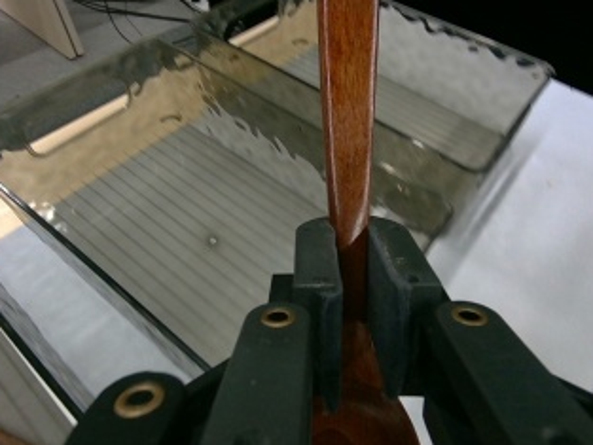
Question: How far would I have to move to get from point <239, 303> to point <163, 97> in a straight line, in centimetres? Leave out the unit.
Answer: 19.4

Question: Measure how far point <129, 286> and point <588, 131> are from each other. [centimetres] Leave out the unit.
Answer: 43.1

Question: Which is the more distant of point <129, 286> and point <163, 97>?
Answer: point <163, 97>

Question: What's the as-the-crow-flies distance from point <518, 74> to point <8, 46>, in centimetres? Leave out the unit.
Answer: 182.7

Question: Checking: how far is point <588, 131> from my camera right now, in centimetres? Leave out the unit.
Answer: 38.7

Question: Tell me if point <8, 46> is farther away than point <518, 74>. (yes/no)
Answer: Yes

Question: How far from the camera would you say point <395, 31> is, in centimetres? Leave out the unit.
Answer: 38.2

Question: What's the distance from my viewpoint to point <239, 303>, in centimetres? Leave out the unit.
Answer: 26.8

